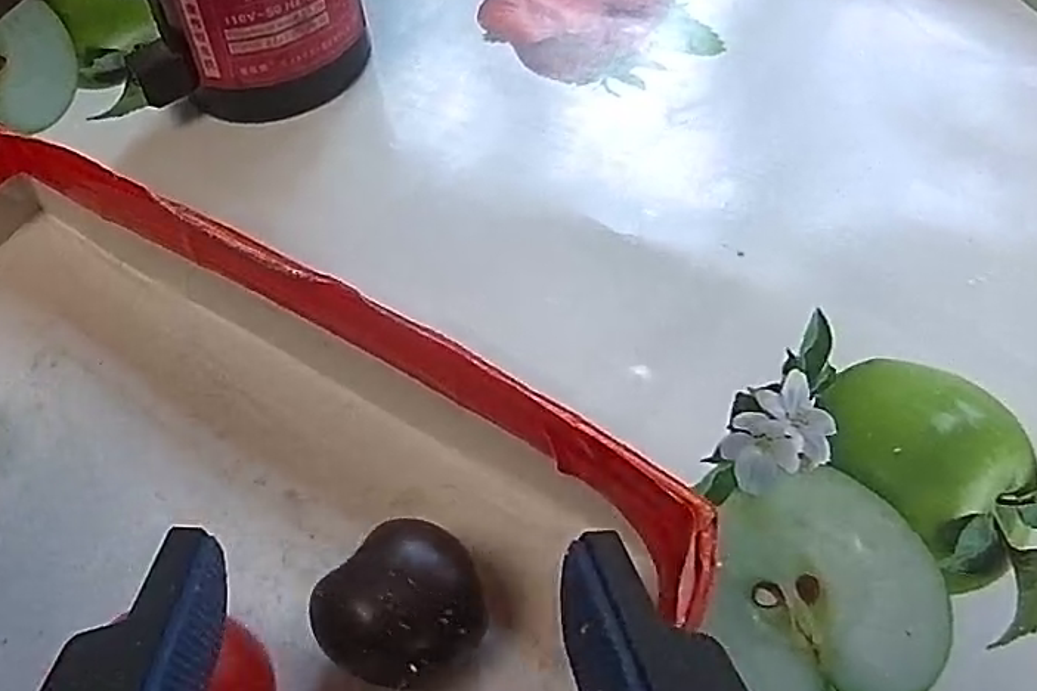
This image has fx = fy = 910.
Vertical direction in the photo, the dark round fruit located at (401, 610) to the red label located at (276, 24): up.
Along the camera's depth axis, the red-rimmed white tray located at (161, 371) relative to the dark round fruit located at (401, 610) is farther.
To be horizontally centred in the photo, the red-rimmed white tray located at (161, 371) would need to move right.
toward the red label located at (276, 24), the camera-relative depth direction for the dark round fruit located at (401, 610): farther
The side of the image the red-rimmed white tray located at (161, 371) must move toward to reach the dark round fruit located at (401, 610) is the right.
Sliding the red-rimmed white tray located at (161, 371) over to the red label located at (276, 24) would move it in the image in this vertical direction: up.
